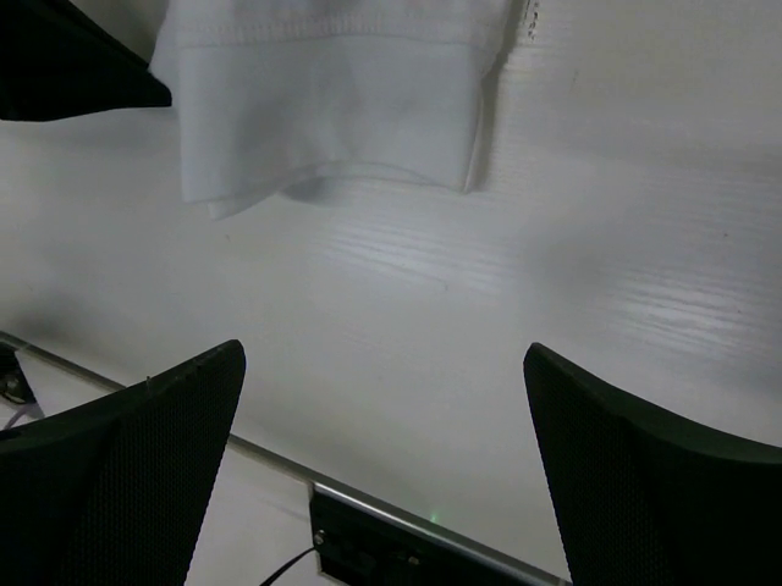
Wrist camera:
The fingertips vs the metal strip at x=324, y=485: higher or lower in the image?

Higher.

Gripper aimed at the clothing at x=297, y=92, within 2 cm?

Nope.

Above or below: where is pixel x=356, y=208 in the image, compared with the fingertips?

Above.

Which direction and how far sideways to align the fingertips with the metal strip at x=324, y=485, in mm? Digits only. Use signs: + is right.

-58

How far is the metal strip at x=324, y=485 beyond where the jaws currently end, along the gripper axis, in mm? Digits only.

49

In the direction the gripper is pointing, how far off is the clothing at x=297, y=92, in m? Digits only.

0.134

